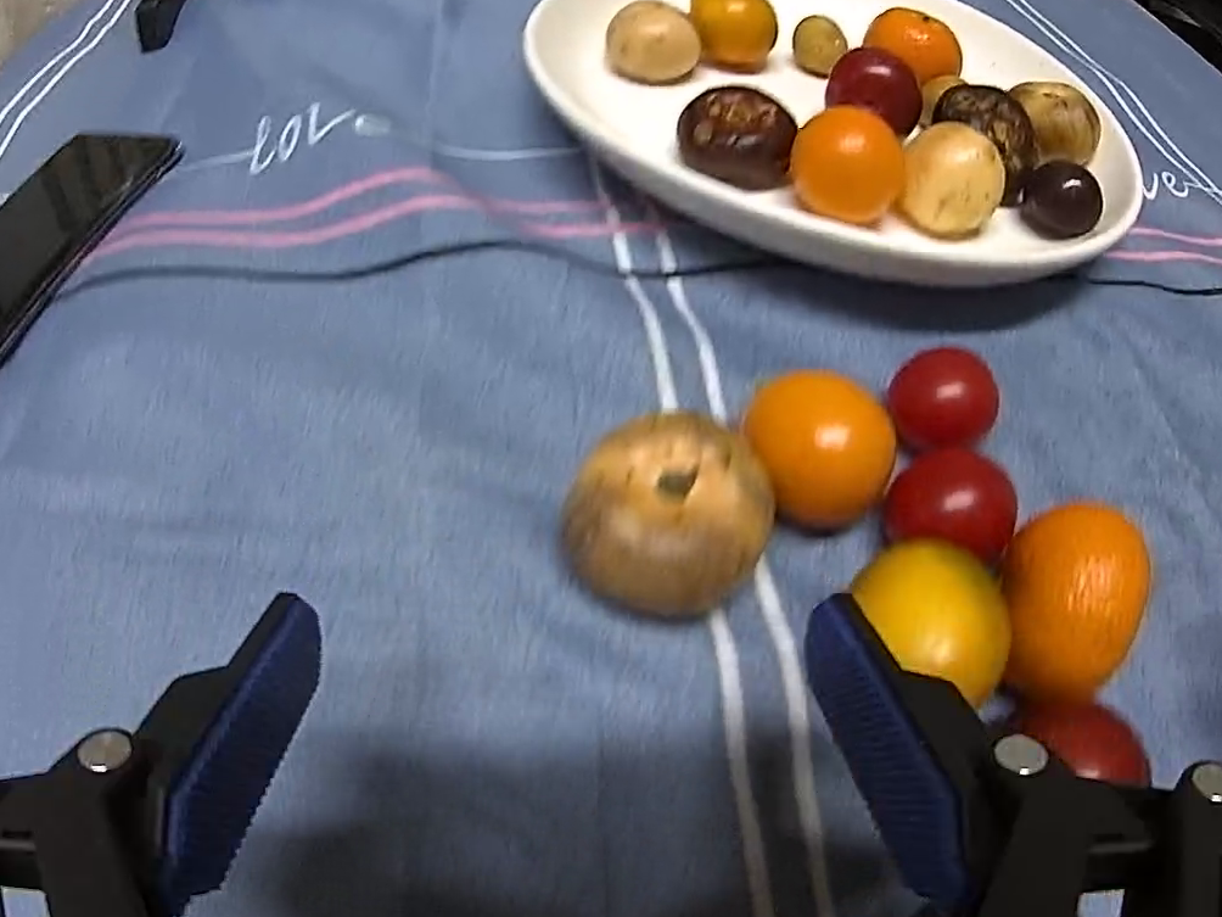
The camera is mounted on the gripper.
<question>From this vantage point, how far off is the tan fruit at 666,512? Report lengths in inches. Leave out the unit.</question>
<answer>5.8</answer>
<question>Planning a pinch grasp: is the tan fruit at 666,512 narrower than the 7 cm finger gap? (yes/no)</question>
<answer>Yes.</answer>
